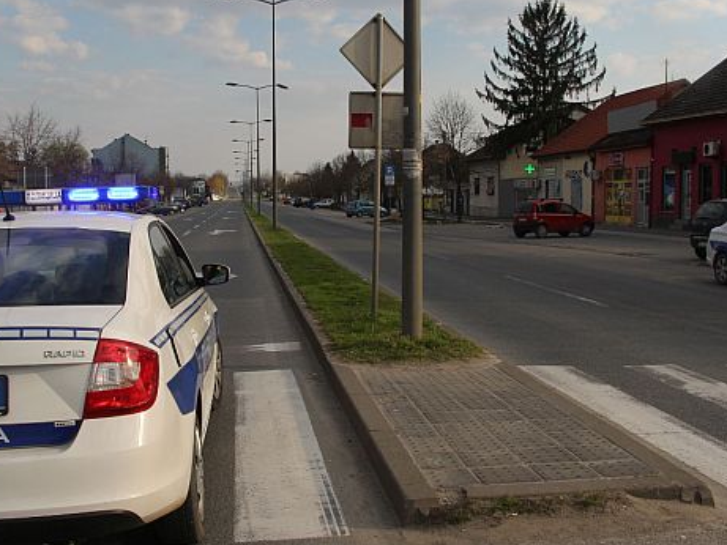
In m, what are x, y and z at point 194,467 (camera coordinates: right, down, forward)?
(-0.81, 0.94, 4.43)

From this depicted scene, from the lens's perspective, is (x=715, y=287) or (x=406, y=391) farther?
(x=715, y=287)

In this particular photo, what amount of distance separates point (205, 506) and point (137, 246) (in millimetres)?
1476

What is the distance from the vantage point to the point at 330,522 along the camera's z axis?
4784 mm

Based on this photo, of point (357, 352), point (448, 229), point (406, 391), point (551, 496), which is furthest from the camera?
point (448, 229)

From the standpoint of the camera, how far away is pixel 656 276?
19689 mm

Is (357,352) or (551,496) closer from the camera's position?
(551,496)

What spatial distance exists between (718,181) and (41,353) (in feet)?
125

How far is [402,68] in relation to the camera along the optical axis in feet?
32.7

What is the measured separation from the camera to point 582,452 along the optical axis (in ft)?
18.3

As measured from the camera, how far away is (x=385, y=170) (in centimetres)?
6144

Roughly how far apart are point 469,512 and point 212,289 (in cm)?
1236

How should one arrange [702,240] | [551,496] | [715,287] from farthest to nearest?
[702,240] > [715,287] > [551,496]

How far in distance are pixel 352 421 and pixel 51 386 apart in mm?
3387

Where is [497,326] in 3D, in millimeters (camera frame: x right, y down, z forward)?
(1723, 702, 12002)

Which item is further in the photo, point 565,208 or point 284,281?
point 565,208

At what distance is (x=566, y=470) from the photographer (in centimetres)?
522

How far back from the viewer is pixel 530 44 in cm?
5933

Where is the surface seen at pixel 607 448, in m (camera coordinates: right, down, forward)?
(1.48, 1.07, 5.68)

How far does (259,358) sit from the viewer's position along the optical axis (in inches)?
383

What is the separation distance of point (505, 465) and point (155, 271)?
226cm

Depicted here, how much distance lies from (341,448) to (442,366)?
2.39m

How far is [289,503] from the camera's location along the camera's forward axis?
508 centimetres
